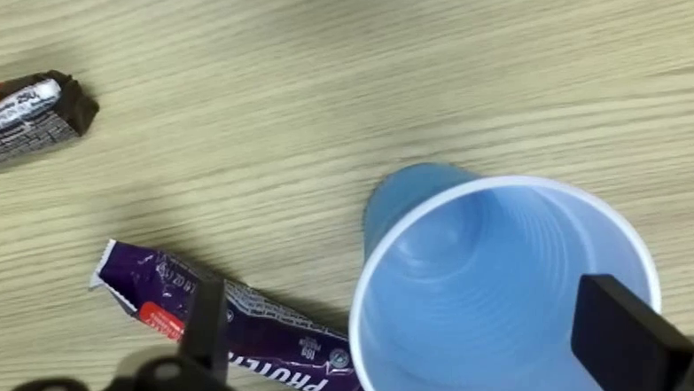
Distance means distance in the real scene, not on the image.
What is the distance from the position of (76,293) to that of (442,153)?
193 mm

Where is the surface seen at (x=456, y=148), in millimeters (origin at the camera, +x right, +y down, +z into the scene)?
(50, -22, 312)

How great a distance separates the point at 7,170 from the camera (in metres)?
0.297

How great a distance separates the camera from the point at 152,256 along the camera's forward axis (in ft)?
0.913

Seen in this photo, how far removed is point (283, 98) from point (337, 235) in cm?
7.0

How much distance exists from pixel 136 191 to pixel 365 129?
0.369 ft

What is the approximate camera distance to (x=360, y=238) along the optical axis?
0.318m

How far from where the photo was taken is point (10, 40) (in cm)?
28.3

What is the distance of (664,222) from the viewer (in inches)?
12.93

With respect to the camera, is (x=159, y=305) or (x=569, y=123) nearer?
(x=159, y=305)

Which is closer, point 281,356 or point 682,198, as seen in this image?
point 281,356

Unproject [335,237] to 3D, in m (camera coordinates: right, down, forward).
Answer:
(-0.006, 0.020, 0.317)

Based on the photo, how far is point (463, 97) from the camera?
306mm

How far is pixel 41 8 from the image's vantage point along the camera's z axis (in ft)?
0.925

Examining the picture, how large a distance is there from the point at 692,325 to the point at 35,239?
0.330 meters

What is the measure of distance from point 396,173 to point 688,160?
136mm

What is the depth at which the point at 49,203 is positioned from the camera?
30.2 centimetres

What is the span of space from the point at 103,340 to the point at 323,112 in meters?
0.161

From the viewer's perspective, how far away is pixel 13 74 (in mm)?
287

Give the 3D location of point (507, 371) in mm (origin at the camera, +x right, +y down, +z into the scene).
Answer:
(55, 61, 227)
